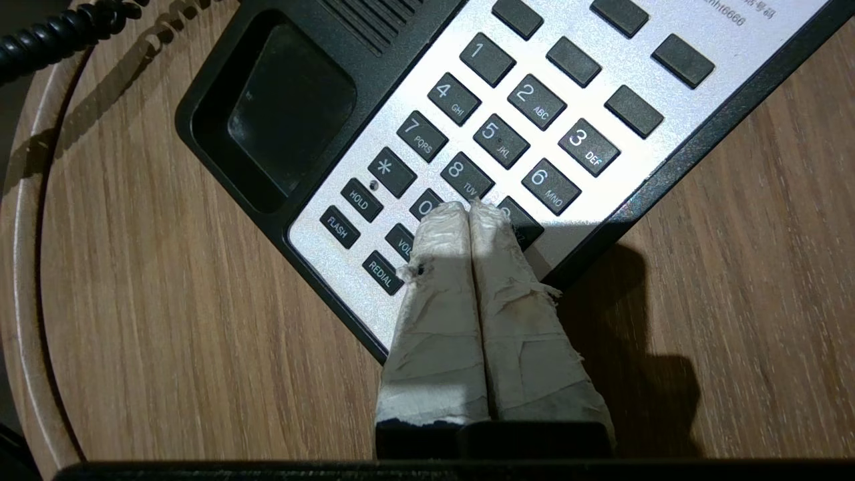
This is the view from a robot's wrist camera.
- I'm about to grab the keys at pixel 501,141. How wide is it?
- 1 cm
